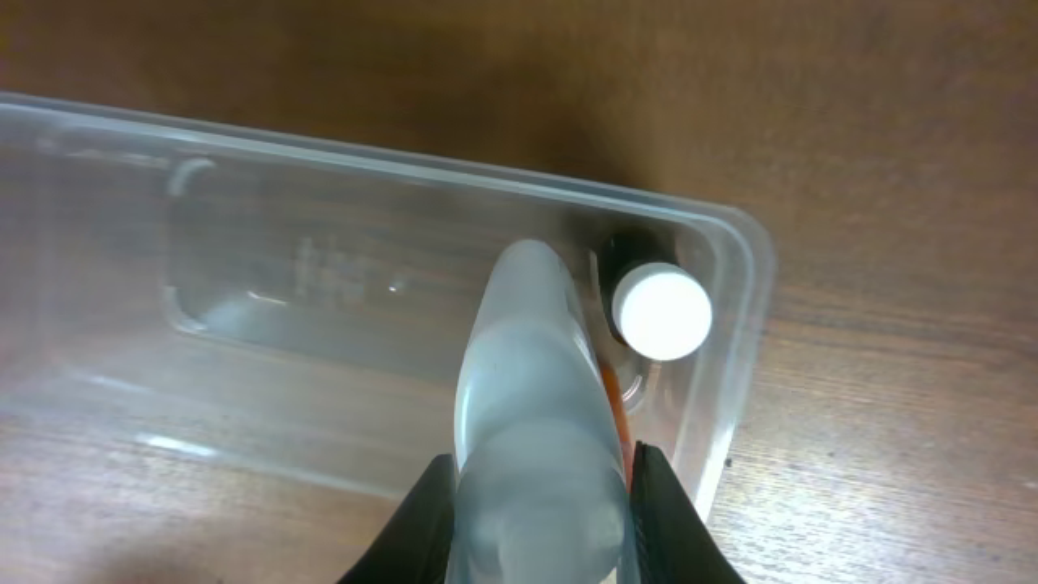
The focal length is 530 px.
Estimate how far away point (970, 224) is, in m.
0.257
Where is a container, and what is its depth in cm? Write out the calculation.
Location: (247, 266)
Endpoints: (339, 488), (391, 151)
Size in the image = sqrt((391 - 339)^2 + (488 - 151)^2) = 341 px
Actual size: about 20.6 cm
Depth = focal length * actual size / size in the image = 530 * 20.6 / 341 = 32.0 cm
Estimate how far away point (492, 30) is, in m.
0.269
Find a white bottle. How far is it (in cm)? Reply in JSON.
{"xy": [542, 516], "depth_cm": 7.2}
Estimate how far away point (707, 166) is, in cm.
26.7
